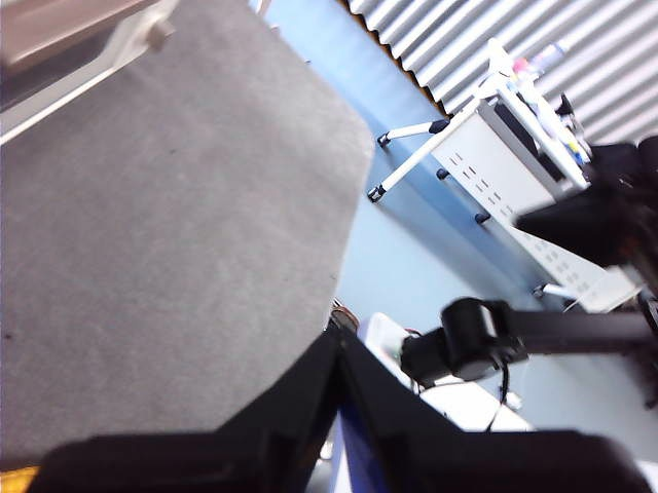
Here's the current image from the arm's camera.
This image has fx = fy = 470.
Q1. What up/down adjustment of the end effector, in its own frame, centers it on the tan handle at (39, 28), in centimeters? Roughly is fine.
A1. 9cm up

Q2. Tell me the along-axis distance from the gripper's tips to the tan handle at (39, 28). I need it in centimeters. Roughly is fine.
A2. About 13cm

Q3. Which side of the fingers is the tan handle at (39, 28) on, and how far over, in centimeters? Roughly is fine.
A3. 14cm to the left

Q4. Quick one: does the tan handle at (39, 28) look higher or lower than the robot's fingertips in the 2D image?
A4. Higher

